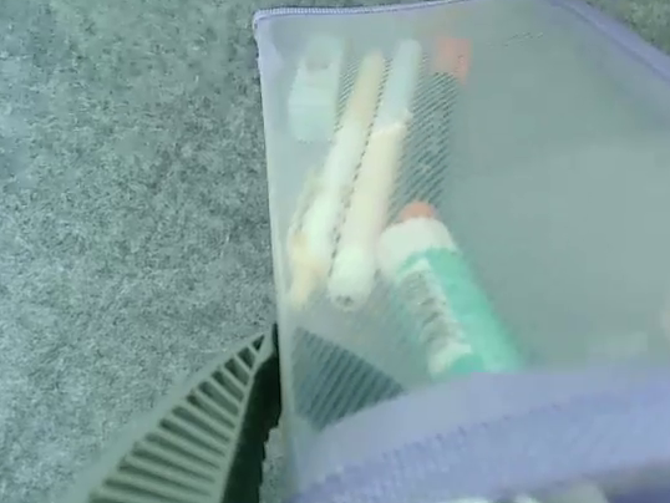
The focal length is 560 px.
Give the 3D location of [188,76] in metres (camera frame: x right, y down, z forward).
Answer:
(-0.060, -0.072, 0.232)

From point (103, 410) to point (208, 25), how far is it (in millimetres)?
170

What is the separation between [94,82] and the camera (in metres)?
0.227

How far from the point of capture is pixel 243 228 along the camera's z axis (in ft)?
0.804

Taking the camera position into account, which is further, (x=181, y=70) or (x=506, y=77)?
(x=181, y=70)

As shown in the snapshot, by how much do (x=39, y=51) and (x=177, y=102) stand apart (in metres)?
0.055

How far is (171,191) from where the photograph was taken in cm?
23.8

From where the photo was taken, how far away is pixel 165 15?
227 millimetres

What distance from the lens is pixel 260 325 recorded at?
252mm

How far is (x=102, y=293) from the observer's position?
239 millimetres

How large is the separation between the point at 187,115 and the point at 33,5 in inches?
2.76

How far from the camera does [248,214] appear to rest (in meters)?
0.245

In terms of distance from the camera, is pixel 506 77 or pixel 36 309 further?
pixel 36 309

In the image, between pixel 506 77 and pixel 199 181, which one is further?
pixel 199 181

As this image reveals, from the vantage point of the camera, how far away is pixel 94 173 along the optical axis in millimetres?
232

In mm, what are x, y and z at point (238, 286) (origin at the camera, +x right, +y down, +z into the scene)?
(-43, 16, 248)

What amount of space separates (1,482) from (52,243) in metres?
0.108
